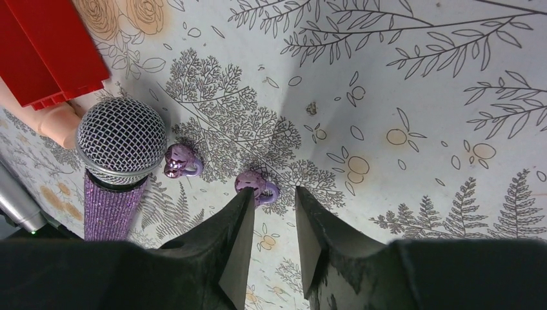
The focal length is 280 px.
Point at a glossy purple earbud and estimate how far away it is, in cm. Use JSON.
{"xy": [181, 159], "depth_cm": 18.2}
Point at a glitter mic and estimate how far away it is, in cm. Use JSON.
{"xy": [120, 135], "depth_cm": 15.3}
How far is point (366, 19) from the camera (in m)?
0.108
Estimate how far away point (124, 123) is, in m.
0.155
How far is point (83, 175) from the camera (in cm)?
28.6
